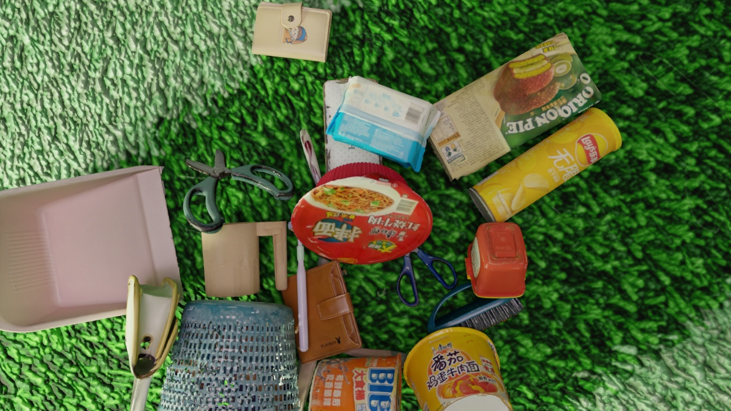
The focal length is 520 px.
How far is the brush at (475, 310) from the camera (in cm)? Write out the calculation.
Opposite edges: (431, 313), (523, 307)
True size across the view ≈ 13.5 cm
Apparent size = √((523 − 431)² + (313 − 307)²) = 92 px
Depth = focal length × true size / apparent size = 520 × 13.5 / 92 = 76.3 cm
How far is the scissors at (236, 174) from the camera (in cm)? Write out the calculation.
Opposite edges: (186, 194), (294, 194)
True size across the view ≈ 15.7 cm
Apparent size = 294 − 186 = 108 px
Depth = focal length × true size / apparent size = 520 × 15.7 / 108 = 75.6 cm
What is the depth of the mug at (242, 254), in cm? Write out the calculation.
Opposite edges: (203, 259), (287, 259)
True size across the view ≈ 12.4 cm
Apparent size = 287 − 203 = 84 px
Depth = focal length × true size / apparent size = 520 × 12.4 / 84 = 76.8 cm
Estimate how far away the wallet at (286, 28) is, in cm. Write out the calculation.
Opposite edges: (254, 26), (329, 34)
True size across the view ≈ 11.6 cm
Apparent size = √((329 − 254)² + (34 − 26)²) = 75 px
Depth = focal length × true size / apparent size = 520 × 11.6 / 75 = 80.4 cm
